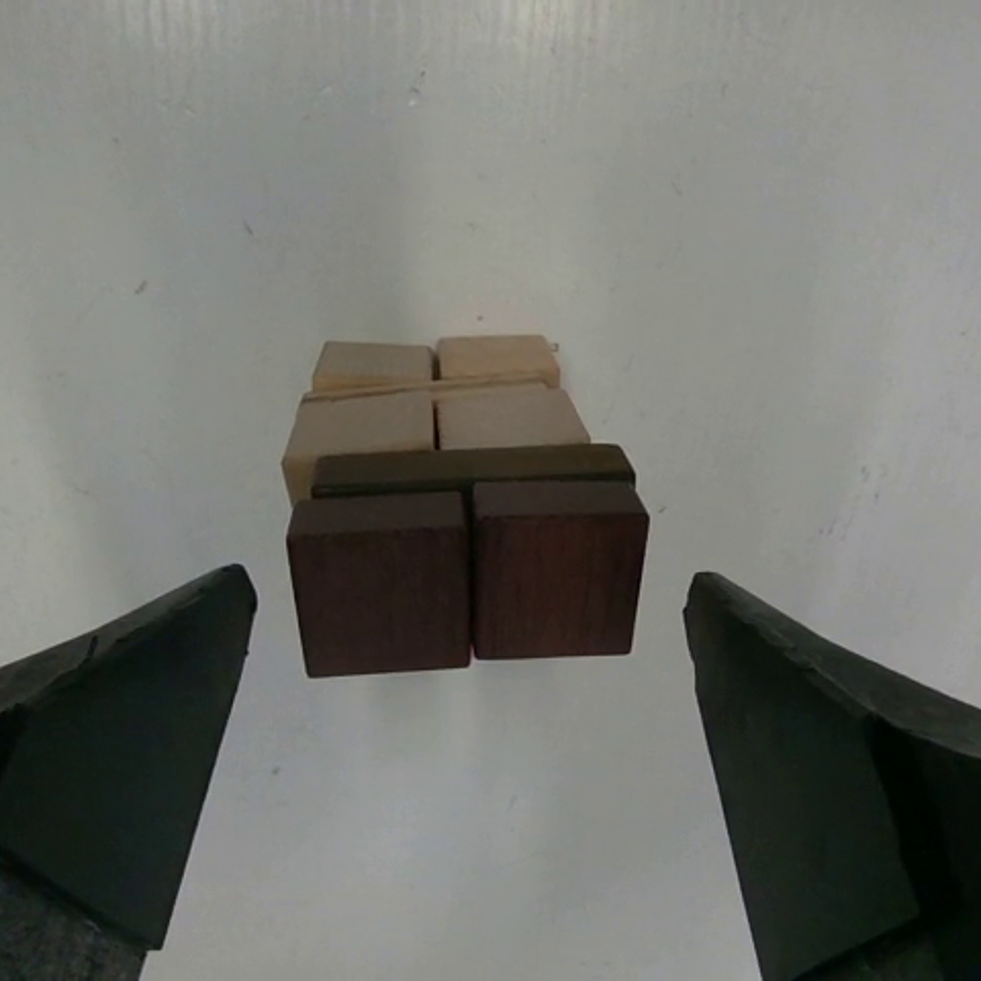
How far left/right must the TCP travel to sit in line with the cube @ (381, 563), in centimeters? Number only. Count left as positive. 1.4
